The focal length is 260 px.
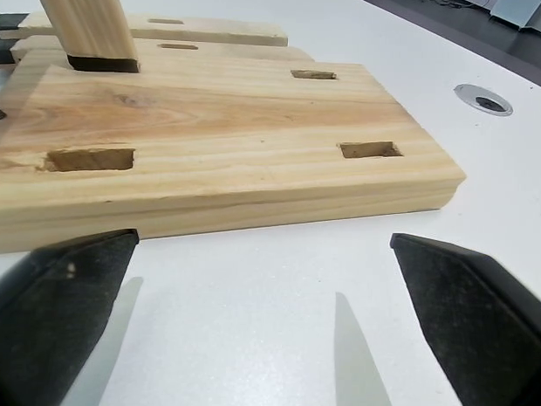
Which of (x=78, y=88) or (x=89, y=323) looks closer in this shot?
(x=89, y=323)

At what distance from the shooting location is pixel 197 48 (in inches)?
8.54

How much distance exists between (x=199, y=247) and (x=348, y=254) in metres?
0.074

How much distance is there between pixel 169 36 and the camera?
23.4 centimetres

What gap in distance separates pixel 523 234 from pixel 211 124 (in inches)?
7.42

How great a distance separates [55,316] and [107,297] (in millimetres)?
19

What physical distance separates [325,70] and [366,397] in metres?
0.209

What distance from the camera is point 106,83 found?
0.160m

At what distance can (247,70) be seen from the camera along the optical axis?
0.644 feet

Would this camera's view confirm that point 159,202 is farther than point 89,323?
Yes

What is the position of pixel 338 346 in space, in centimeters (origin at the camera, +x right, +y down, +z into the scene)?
(2.8, 5.8, 10.5)

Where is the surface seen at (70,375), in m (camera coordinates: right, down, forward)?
(-0.050, 0.043, 0.063)

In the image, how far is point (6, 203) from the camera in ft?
0.323

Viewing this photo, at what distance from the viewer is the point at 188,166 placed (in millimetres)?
124

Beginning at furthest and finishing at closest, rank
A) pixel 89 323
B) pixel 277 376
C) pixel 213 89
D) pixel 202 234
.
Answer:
pixel 213 89 > pixel 202 234 > pixel 277 376 > pixel 89 323

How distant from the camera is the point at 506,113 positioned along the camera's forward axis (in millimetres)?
251

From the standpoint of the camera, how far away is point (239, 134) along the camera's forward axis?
0.474 ft

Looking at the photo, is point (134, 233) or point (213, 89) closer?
point (134, 233)

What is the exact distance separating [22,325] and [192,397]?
5.9 cm

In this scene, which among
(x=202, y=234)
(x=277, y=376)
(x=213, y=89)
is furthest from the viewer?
(x=213, y=89)

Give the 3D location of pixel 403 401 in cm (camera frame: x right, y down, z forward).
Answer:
(4.9, 7.3, 9.4)

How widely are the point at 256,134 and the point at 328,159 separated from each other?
0.041m

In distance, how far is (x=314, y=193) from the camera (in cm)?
13.0
